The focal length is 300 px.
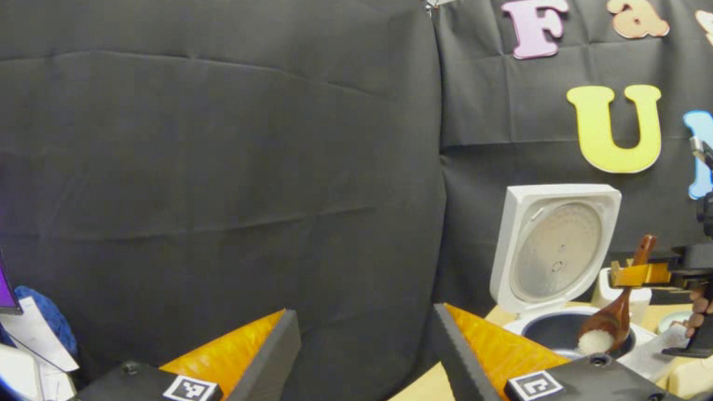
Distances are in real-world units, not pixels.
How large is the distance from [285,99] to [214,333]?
685 millimetres

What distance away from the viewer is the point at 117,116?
0.42 m

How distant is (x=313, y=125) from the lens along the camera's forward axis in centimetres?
76.5

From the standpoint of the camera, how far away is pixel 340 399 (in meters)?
0.90

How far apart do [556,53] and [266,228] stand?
117.9 cm

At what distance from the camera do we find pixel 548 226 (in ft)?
1.40

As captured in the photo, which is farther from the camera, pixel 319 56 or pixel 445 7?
pixel 445 7

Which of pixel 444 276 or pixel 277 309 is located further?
pixel 444 276

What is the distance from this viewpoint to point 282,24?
0.65 m

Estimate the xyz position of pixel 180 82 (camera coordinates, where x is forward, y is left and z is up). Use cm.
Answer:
(50.1, 37.4, 27.5)

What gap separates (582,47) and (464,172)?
74.7 centimetres

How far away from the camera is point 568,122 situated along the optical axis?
79.0cm

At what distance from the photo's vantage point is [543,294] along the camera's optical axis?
0.48 metres

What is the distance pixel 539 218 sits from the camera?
41.6 cm

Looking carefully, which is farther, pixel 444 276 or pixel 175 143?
pixel 444 276

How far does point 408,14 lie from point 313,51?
0.64m

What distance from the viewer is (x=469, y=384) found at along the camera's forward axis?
8.0cm

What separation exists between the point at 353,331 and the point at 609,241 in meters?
0.81

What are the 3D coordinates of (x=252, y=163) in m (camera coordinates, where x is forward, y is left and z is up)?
(0.651, 0.241, 0.094)

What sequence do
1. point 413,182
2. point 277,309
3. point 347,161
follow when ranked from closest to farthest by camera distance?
point 277,309, point 347,161, point 413,182

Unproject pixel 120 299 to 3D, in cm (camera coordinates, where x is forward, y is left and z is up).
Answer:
(44.6, 49.3, -24.7)

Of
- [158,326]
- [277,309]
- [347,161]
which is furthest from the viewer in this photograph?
[347,161]

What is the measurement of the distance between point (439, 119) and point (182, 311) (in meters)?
1.18
